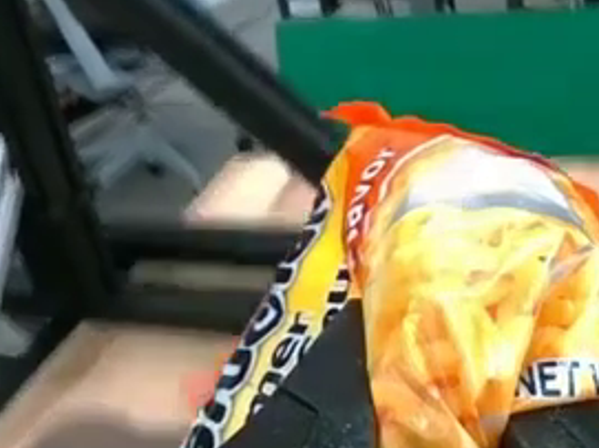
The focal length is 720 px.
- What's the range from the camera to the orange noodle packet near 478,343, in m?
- 0.073 m.
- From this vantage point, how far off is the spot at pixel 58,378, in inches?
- 13.9 in.
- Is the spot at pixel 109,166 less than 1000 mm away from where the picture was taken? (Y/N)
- N.
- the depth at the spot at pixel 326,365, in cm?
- 8.2 cm.
